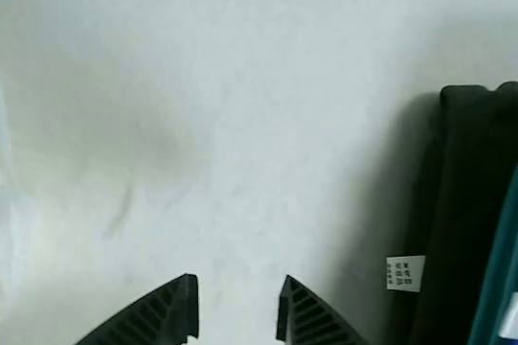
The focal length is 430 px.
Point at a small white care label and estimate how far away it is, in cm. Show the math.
Position in the image: (404, 270)
Endpoints: (387, 273), (421, 273)
Span in pixels = 421 - 387 = 34 px
True span ~ 1.3 cm
Depth = focal length * true span / span in pixels = 430 * 1.3 / 34 = 16.4 cm
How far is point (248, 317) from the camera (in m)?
0.18
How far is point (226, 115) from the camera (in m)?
0.17
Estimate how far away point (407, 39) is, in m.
0.17
